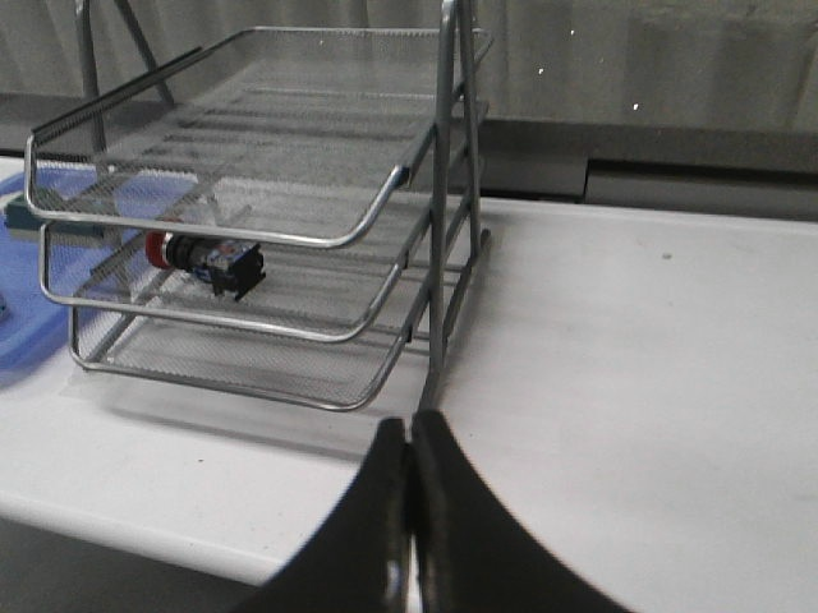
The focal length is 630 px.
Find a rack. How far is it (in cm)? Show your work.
Position in the image: (320, 146)
Opposite edges: (30, 204), (478, 204)
Size in the image = 478 - 30 = 448 px
Real size ≈ 34.7 cm
Distance = focal length · real size / size in the image = 630 · 34.7 / 448 = 48.8 cm
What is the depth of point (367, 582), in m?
0.064
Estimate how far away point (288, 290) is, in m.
0.583
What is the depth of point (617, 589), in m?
0.347
